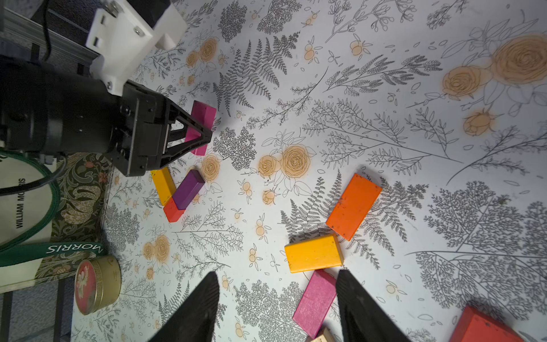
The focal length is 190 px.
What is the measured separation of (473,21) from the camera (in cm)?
17.7

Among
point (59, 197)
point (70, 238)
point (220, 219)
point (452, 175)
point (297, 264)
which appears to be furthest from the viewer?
point (70, 238)

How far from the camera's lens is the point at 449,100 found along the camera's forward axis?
7.08 inches

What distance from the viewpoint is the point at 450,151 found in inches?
6.95

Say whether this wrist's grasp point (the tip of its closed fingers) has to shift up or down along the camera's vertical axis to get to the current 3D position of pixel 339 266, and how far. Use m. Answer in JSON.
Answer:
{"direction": "down", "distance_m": 0.046}

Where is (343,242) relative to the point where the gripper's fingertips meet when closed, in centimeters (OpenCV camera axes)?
(7.4, 2.1, 11.6)

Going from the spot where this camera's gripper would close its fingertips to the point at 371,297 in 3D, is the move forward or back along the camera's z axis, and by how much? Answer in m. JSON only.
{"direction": "back", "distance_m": 0.018}

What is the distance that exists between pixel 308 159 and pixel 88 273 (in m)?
0.488

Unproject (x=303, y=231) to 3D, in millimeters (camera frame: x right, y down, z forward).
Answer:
(34, 67, 233)

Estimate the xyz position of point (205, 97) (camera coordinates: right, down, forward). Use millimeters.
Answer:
(-121, -121, 330)

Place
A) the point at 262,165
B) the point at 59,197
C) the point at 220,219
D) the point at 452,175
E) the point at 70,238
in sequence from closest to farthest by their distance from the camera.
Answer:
the point at 452,175, the point at 262,165, the point at 220,219, the point at 59,197, the point at 70,238

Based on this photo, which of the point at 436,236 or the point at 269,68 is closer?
the point at 436,236

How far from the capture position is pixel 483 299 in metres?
0.160

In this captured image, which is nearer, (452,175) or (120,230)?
(452,175)

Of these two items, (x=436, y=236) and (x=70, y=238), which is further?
(x=70, y=238)

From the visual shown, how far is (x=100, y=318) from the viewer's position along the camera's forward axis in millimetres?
424

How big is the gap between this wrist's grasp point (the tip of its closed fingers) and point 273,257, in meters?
0.162

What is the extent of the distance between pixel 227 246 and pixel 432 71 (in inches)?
12.24

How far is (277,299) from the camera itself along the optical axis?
0.241 meters

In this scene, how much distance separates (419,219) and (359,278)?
0.265 ft

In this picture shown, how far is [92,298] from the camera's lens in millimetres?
368

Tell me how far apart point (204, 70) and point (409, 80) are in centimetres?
30.8

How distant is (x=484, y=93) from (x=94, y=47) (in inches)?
13.13

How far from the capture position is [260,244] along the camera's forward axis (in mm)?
258

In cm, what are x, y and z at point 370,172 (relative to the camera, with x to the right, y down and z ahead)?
(10.1, 0.0, 20.5)

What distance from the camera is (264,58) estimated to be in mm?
280

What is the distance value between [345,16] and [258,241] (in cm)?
28.6
